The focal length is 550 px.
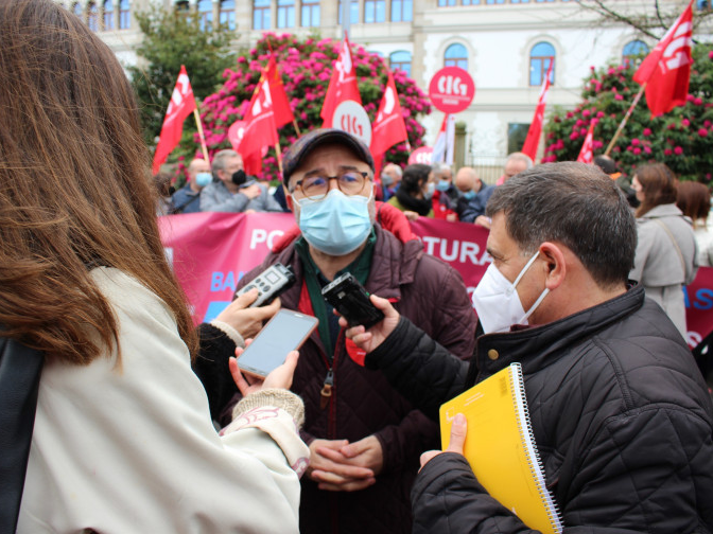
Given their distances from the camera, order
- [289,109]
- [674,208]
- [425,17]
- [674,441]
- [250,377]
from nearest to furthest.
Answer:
[674,441], [250,377], [674,208], [289,109], [425,17]

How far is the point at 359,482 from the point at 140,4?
109 feet

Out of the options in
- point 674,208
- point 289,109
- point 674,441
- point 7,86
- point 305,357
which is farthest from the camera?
point 289,109

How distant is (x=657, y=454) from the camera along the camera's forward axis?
3.36 feet

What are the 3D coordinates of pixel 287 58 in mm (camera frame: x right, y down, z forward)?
(-1640, -4916, 12861)

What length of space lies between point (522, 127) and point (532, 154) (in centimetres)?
2161

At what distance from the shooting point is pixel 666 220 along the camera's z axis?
12.7 feet

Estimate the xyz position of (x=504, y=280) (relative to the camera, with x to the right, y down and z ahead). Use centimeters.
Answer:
(41, 4, 152)

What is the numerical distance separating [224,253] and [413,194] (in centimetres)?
277

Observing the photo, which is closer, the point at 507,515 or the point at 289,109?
the point at 507,515

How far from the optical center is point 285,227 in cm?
428

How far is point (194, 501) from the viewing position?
890 mm

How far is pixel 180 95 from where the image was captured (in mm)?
6618

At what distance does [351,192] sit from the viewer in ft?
7.38

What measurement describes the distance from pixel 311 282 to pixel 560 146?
554 inches

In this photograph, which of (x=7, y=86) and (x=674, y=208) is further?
(x=674, y=208)

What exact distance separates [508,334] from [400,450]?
76 centimetres

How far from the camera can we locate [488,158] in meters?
27.3

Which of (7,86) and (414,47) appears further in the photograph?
(414,47)

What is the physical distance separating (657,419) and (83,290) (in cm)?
104

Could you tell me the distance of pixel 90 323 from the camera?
82 centimetres

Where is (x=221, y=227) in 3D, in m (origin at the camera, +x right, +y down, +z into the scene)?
(-1.08, -0.32, 4.35)

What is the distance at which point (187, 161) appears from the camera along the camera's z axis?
15949 millimetres
